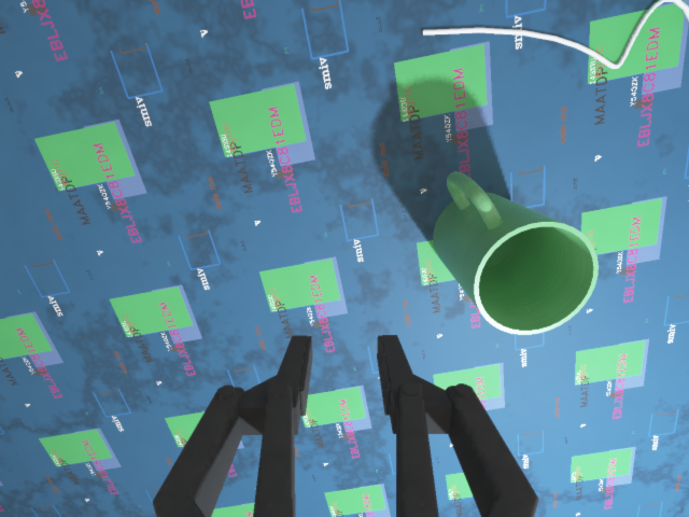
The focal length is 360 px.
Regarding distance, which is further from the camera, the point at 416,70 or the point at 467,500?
the point at 467,500

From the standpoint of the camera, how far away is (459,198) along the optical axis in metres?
0.291

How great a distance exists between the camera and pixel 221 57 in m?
0.281

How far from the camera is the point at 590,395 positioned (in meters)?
0.400

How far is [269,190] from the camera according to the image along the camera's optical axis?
317mm

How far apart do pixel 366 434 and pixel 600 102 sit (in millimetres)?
402

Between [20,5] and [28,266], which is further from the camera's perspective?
[28,266]

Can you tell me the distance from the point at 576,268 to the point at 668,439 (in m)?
0.355

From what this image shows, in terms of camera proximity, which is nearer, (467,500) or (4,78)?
(4,78)

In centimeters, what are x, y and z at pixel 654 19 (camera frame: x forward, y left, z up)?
(27.5, -24.0, 18.5)

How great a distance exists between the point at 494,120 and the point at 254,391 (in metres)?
0.292

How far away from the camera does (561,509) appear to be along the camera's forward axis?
0.464m

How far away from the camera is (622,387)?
396 millimetres

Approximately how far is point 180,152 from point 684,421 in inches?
24.26

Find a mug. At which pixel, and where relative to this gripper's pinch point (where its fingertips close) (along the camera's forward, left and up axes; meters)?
[521, 267], offset (0.175, -0.154, 0.025)

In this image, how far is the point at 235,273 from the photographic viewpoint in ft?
1.128

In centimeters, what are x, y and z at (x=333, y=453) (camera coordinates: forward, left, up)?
(42.6, 1.4, -23.4)

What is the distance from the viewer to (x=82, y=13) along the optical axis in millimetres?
270
